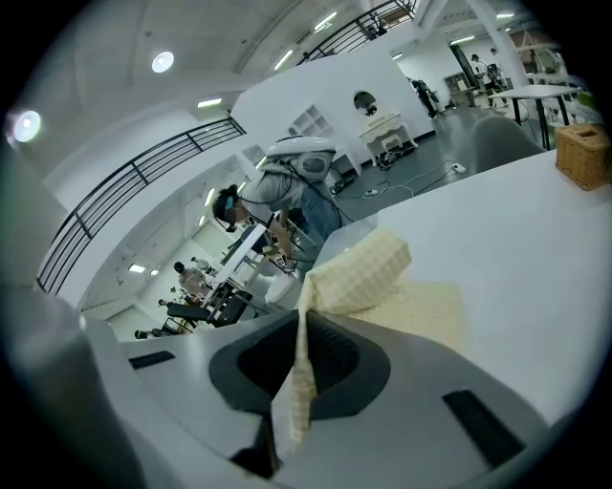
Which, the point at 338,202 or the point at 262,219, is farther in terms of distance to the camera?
the point at 338,202

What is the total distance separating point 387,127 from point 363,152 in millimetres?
829

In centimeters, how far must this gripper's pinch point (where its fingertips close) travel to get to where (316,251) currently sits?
187.6

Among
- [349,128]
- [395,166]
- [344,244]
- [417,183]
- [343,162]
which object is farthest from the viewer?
[343,162]

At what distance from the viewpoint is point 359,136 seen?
2509 millimetres

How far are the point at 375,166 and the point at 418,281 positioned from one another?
3.29 metres

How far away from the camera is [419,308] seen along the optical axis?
0.18 meters

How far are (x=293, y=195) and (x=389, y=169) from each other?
236.1cm

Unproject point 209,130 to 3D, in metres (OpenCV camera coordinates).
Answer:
(-2.645, -3.042, 2.936)

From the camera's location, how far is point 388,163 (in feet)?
7.72

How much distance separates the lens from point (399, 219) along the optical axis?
0.36 metres

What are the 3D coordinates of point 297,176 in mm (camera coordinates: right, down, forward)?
(-48, -365, 772)

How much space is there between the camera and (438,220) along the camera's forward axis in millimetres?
267

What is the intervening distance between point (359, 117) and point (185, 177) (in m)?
3.89

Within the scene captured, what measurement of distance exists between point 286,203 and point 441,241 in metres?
0.79

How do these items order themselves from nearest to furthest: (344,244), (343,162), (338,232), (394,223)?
(394,223), (344,244), (338,232), (343,162)

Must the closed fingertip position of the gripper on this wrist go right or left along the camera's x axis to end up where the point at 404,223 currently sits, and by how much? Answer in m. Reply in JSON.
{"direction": "right", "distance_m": 0.267}

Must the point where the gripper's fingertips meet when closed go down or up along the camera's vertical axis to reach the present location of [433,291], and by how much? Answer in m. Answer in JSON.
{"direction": "down", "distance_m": 0.032}

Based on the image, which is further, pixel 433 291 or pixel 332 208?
pixel 332 208

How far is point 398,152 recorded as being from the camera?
2258mm

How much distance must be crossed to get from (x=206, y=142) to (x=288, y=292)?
4.18m

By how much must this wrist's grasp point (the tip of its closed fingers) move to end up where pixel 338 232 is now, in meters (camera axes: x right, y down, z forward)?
(0.123, -0.084, 0.412)

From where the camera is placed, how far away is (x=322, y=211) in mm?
888

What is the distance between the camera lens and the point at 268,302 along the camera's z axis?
110.4 centimetres

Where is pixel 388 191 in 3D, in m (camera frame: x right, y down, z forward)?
(1.170, -0.705, 1.832)

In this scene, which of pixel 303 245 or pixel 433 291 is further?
pixel 303 245

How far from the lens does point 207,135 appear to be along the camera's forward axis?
9.412 feet
